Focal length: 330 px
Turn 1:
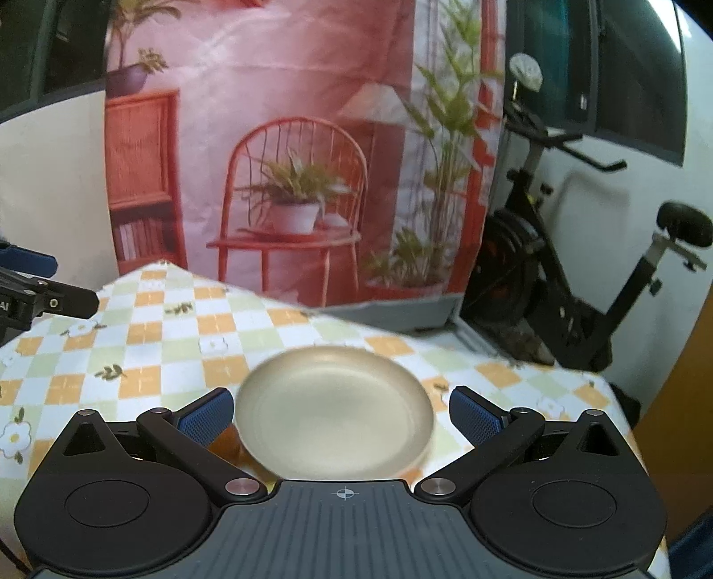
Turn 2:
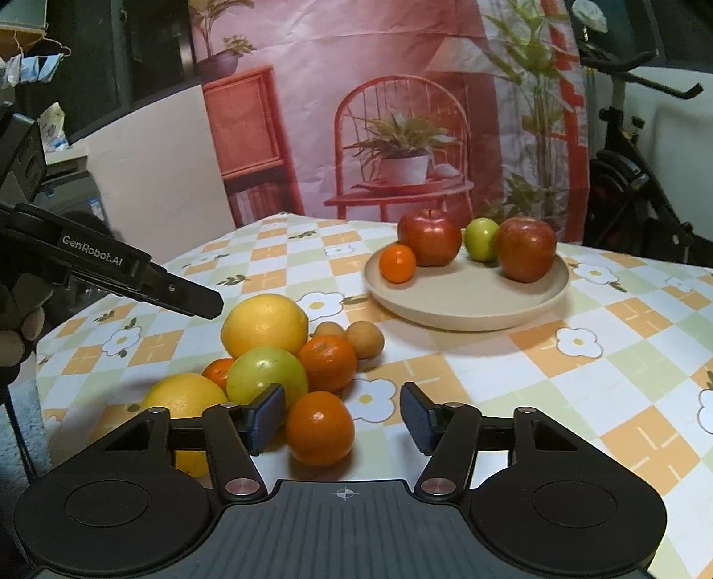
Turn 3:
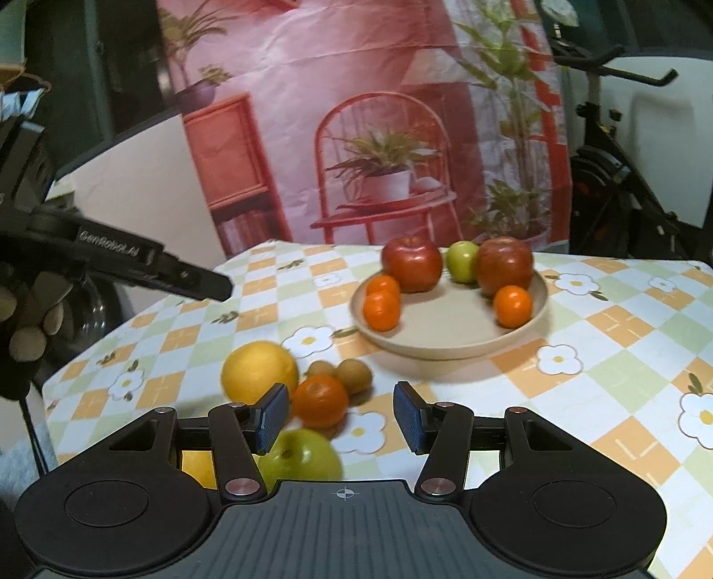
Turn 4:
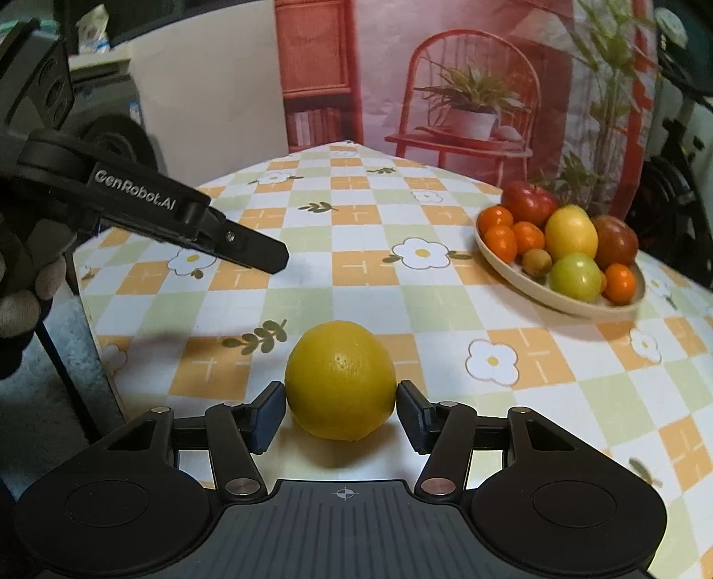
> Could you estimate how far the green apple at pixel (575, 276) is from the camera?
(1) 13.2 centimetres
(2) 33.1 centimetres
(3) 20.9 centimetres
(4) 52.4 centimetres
3
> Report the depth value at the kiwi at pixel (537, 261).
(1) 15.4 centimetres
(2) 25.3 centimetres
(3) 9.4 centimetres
2
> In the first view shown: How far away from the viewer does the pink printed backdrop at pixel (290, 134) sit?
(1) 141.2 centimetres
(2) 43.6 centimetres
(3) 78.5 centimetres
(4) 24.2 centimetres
3
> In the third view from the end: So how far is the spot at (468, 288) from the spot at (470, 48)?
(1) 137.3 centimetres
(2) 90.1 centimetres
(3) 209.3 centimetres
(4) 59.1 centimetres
2
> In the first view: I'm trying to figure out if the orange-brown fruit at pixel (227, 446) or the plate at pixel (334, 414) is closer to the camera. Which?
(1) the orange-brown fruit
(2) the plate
1
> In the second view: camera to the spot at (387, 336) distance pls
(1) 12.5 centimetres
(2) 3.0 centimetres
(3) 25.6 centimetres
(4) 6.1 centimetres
3
